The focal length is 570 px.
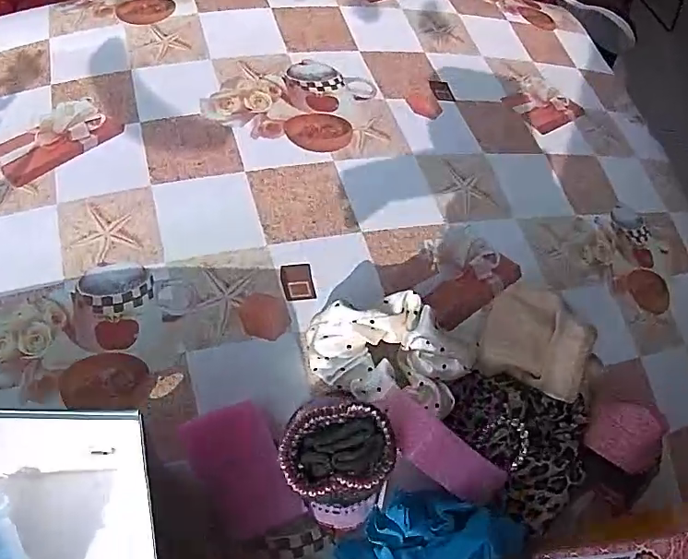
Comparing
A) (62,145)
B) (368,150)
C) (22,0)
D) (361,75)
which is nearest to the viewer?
(62,145)

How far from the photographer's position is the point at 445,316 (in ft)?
1.211

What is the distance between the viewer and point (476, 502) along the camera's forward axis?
27.4cm

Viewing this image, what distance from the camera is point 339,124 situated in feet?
1.417

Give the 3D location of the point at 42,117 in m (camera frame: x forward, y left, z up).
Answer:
(0.379, 0.219, 0.134)

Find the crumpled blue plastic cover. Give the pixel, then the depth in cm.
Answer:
[421, 546], 24.7 cm

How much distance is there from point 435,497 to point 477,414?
0.257 ft

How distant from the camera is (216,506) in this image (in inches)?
10.24

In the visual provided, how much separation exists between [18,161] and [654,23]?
8.338ft

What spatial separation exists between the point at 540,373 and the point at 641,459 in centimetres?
8.5

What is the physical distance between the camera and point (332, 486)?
0.239 m

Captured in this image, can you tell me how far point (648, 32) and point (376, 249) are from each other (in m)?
2.294

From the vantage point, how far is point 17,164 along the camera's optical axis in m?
0.354

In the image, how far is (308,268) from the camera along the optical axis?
0.362 meters

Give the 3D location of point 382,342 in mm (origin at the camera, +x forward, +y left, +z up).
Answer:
(315, -21, -35)

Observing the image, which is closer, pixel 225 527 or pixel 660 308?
pixel 225 527

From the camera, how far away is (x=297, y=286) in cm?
35.3

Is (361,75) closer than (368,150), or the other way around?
(368,150)
